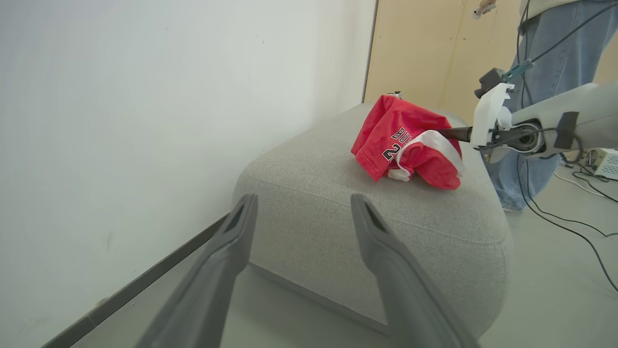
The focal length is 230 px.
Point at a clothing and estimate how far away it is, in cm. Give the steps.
Pixel: (400, 149)
Edges: (400, 179), (428, 110)
Size in the image = √((428 − 400)² + (179 − 110)²) = 74 px
Physical size ≈ 13.1 cm
Distance from the camera = focal length × physical size / size in the image = 230 × 13.1 / 74 = 40.7 cm
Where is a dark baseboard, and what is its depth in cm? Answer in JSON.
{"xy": [78, 330], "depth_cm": 48.2}
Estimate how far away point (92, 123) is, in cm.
43.5
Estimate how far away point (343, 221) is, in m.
0.430
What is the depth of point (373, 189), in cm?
44.9
